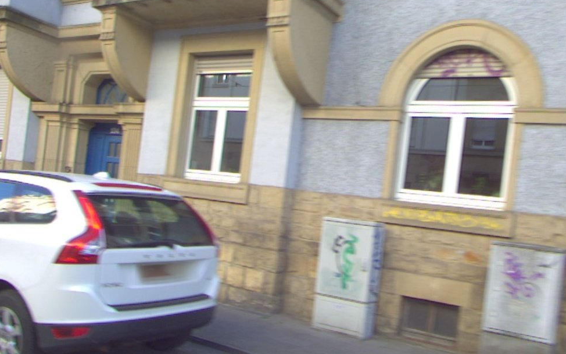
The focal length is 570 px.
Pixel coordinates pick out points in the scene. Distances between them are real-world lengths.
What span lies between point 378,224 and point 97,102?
7166mm

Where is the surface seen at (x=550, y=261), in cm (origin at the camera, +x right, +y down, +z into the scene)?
(283, 85, 582)

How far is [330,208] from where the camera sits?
788 cm

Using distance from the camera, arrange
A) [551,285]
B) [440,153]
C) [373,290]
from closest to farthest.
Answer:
[551,285] → [373,290] → [440,153]

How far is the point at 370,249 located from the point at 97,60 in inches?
280

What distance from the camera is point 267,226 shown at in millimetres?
8119

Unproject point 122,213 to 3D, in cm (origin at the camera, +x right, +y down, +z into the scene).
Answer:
(-131, 29, 481)

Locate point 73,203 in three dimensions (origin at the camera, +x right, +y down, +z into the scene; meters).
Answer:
(-1.66, 0.21, 4.71)

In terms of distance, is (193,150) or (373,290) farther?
(193,150)

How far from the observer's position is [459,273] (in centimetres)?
671

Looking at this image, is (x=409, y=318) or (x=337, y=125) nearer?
(x=409, y=318)

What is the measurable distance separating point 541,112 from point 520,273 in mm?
1796

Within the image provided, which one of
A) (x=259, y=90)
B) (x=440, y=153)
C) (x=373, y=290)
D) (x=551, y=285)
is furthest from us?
(x=440, y=153)

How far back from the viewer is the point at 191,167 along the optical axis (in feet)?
31.5

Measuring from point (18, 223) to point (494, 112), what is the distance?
5.32 metres

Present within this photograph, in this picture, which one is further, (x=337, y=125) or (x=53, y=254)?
(x=337, y=125)

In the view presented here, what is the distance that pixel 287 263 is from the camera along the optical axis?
26.7 ft

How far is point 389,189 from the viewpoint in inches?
293

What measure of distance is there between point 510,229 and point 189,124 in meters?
5.37

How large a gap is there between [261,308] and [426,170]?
5394mm

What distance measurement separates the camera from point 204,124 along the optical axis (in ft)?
37.5

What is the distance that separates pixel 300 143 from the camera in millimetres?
8307

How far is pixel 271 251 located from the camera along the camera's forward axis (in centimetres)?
805
